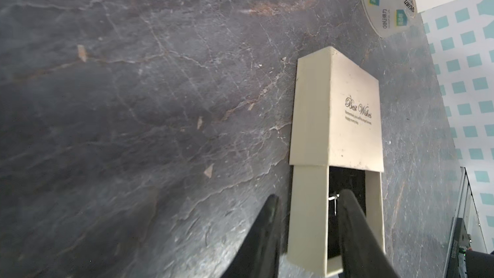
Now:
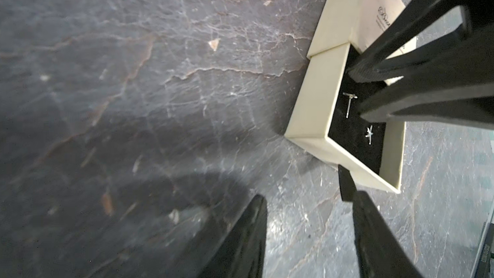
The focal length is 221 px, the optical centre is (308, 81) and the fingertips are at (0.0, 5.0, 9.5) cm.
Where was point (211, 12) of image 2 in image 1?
[204, 141]
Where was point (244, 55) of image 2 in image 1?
[235, 168]
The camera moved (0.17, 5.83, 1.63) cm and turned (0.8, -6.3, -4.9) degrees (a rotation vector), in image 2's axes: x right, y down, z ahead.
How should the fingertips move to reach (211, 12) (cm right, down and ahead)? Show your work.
In image 1: (204, 141)
Lens distortion: small
With the camera's turn undone = (204, 141) rotated by (-0.8, 6.3, 4.9) degrees = (227, 134)
Shift in y = 134 - 12 = 122 px
Pixels from centre = 134 - 81 = 53 px
Depth = (focal length · move down - pixels from centre · move ahead) / shift = (221 · 5.83 - 53 · 1.63) / 122 = (1288.43 - 86.39) / 122 = 1202.04 / 122 = 9.9 cm
Right of the camera ≈ -4.3 cm
Down from the camera ≈ -2.9 cm
Offset = (right, down, depth) - fingertips = (-4.3, -2.9, 9.9) - (0.0, 5.0, 9.5) = (-4.3, -7.9, 0.4) cm
If I closed now, would that point be between the fingertips? no
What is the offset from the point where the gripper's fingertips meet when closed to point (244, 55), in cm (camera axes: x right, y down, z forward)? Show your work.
In image 1: (235, 168)
Lens distortion: small
With the camera's turn undone = (235, 168) rotated by (-0.8, 6.3, 4.9) degrees = (254, 163)
Shift in y = 163 - 55 = 108 px
Pixels from centre = 163 - 81 = 82 px
Depth = (focal length · move down - pixels from centre · move ahead) / shift = (221 · 5.83 - 82 · 1.63) / 108 = (1288.43 - 133.66) / 108 = 1154.77 / 108 = 10.7 cm
Right of the camera = (x - centre x) · depth / focal length = (244 - 308) · 10.7 / 221 = -3.1 cm
Down from the camera = (y - centre y) · depth / focal length = (55 - 81) · 10.7 / 221 = -1.3 cm
Offset = (right, down, depth) - fingertips = (-3.1, -1.3, 10.7) - (0.0, 5.0, 9.5) = (-3.1, -6.3, 1.2) cm
If I closed now, would that point be between the fingertips? no
